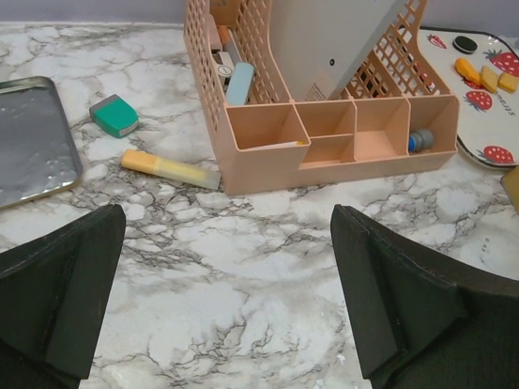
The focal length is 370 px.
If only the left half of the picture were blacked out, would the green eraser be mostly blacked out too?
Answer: yes
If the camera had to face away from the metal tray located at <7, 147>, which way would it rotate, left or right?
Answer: right
